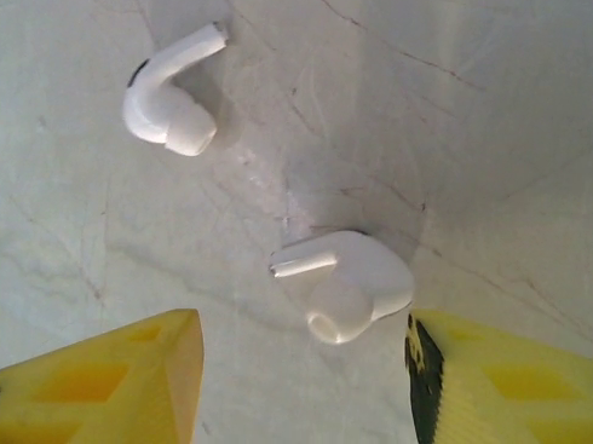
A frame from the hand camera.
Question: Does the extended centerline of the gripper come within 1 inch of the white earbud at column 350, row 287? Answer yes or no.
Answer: yes

